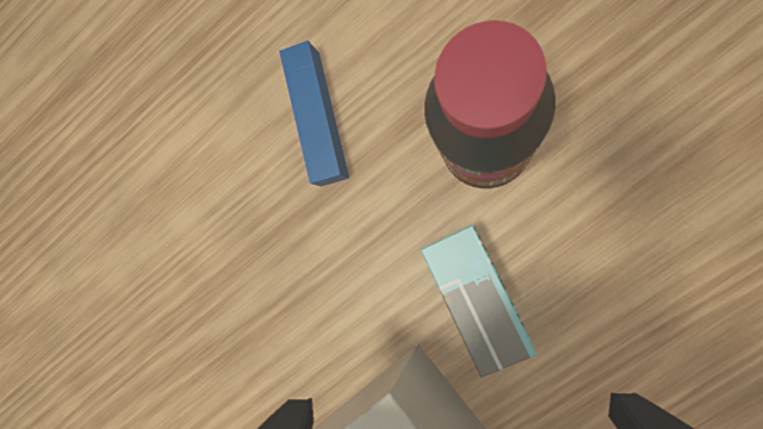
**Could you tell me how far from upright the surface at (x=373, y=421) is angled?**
approximately 90°

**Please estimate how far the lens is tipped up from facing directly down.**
approximately 13°

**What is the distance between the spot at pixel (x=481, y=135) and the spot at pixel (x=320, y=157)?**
approximately 10.9 centimeters

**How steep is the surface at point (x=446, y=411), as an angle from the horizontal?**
approximately 90°

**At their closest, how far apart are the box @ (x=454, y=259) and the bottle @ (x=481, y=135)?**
approximately 1.8 centimeters

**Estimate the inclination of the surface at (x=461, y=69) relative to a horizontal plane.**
approximately 0°

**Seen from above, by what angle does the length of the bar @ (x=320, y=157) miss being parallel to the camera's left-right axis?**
approximately 76°

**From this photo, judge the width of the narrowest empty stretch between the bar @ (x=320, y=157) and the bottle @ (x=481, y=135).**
approximately 5.0 centimeters

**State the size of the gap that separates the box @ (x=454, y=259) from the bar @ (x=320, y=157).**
approximately 5.4 centimeters

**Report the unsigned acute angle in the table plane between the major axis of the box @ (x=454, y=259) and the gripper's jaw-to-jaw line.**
approximately 66°

